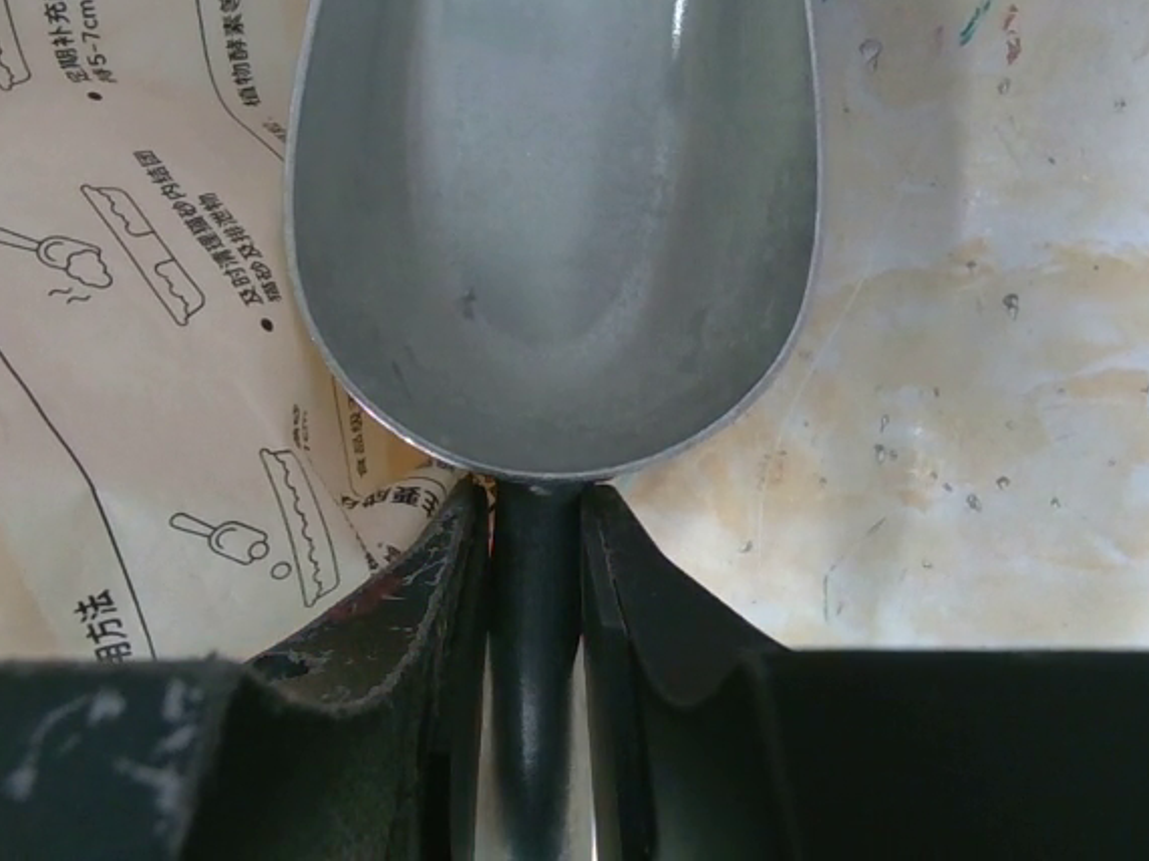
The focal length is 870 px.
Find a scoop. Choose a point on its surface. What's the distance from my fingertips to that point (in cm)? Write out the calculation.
Where the fingertips would meet: pixel (544, 504), depth ≈ 14.9 cm
Scoop: pixel (552, 161), depth ≈ 15.7 cm
Ahead = object depth - fingertip depth = 15.7 - 14.9 = 0.8 cm
Right of the fingertips ≈ 0.1 cm
Down from the fingertips ≈ -6.0 cm
Straight-line distance = √(ahead² + right² + down²) = √(0.8² + 0.1² + (-6.0)²) = 6.1 cm
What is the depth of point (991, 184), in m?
0.17
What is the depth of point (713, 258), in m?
0.15
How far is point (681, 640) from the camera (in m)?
0.08
